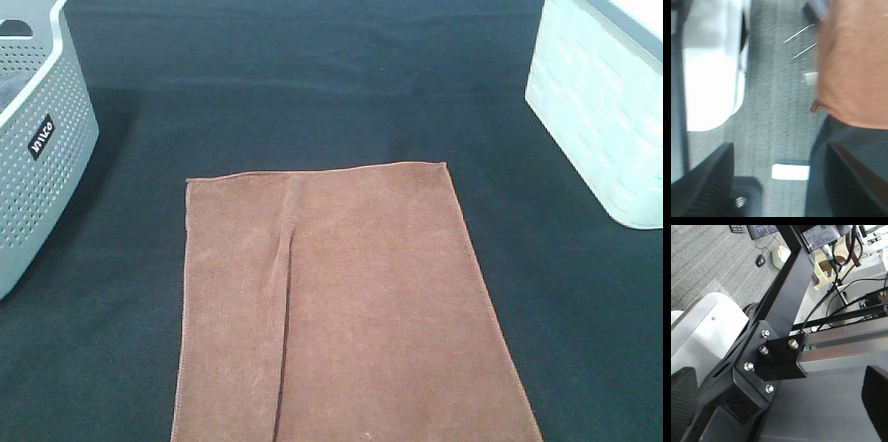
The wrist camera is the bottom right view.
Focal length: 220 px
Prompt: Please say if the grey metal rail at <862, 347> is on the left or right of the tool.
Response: Right

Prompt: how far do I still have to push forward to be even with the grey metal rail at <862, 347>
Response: 6.2 cm

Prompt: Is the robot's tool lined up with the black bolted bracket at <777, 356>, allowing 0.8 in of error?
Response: No

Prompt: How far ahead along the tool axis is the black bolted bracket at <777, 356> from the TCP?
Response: 10.7 cm

